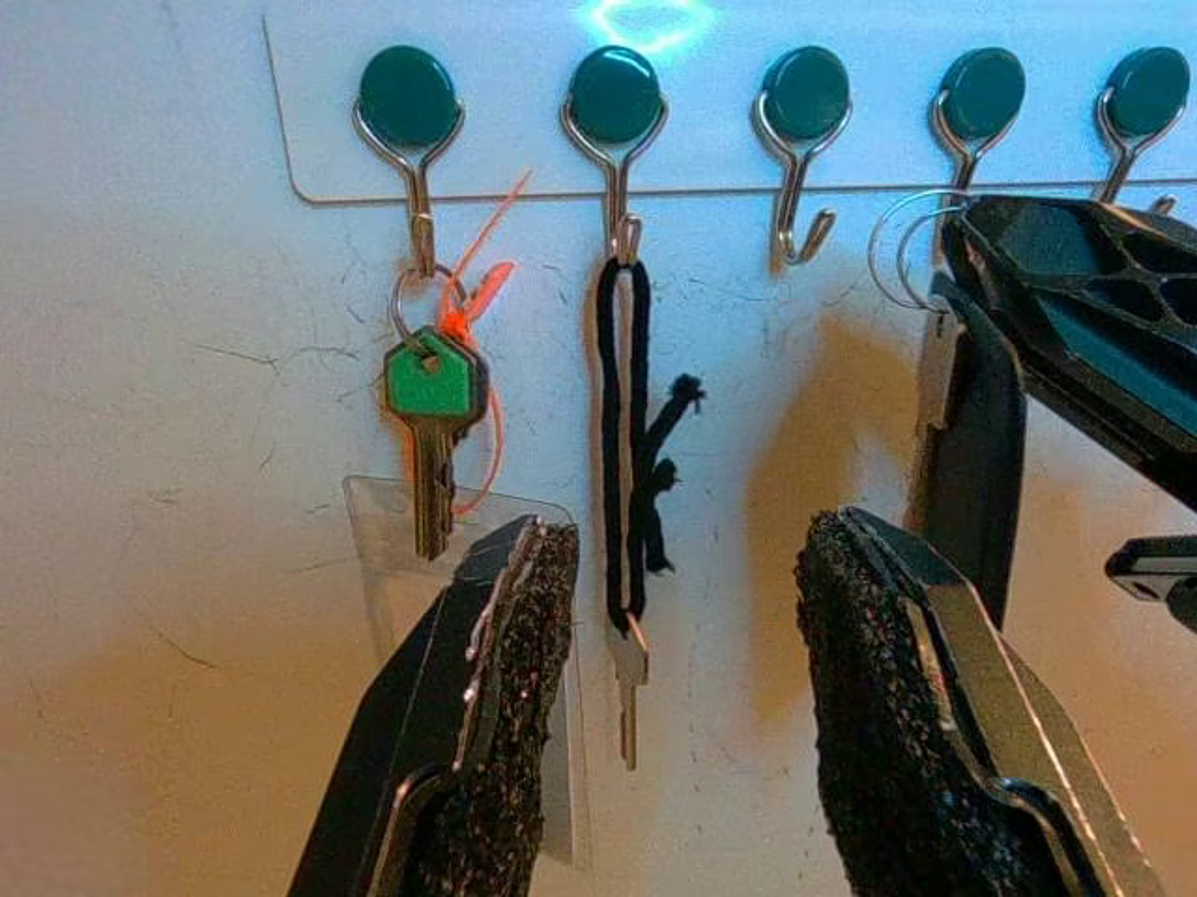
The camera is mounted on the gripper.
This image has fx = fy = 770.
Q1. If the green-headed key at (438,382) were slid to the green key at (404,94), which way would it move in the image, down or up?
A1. up

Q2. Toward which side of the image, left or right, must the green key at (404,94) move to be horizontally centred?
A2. right

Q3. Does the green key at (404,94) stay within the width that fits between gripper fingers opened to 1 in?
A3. yep

